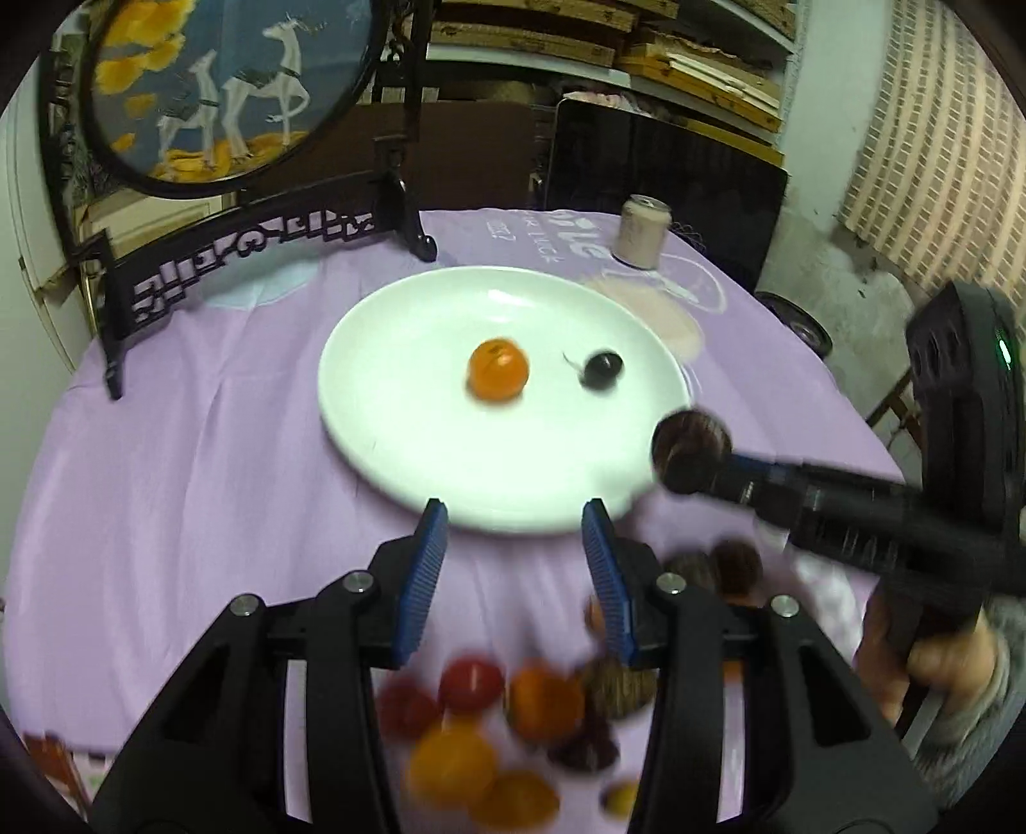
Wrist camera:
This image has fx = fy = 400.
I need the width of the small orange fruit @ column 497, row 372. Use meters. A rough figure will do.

Close to 0.04 m.

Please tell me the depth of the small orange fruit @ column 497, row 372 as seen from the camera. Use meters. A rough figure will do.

That's 0.25 m.

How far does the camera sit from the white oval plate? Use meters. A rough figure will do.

Roughly 0.24 m.

